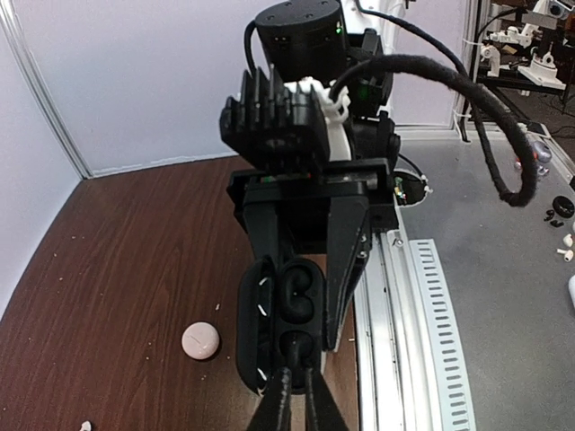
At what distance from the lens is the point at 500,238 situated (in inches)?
15.81

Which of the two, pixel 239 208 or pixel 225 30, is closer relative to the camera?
pixel 239 208

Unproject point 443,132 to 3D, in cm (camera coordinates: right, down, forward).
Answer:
(33.6, -21.0, 61.0)

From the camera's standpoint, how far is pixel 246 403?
0.304m

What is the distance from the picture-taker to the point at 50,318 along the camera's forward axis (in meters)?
0.406

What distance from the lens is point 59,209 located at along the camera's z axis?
2.103ft

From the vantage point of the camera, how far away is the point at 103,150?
2.324 ft

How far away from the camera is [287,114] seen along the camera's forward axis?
9.3 centimetres

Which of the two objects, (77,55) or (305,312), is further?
(77,55)

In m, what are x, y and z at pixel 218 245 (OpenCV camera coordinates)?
(-0.122, 0.033, 0.473)

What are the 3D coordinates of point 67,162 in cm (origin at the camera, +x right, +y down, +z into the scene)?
(-65.0, -17.7, 68.5)

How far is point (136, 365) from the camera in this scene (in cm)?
34.5

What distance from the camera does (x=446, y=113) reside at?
23.93 inches

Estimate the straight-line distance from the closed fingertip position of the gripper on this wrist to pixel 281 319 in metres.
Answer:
0.046

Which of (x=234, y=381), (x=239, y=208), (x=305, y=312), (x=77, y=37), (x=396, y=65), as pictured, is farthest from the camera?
(x=77, y=37)

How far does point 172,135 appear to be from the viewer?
67.7 centimetres

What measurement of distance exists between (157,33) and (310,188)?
581 mm

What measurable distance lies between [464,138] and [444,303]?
0.417 metres

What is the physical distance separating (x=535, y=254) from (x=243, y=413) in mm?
471

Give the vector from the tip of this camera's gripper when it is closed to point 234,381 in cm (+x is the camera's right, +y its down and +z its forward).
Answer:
(-7.4, 13.3, 23.1)

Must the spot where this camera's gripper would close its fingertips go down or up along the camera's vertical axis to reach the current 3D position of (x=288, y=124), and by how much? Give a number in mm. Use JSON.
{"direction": "up", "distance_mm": 85}

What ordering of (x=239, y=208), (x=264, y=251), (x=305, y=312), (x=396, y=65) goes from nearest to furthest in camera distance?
(x=396, y=65) < (x=305, y=312) < (x=264, y=251) < (x=239, y=208)

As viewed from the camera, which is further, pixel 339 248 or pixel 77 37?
pixel 77 37

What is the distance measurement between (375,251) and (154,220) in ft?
1.332

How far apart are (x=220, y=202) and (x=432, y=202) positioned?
1.229 feet

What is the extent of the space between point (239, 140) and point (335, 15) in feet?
0.388

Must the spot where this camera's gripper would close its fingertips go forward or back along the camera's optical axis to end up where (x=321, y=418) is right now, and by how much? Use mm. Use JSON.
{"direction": "back", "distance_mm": 30}
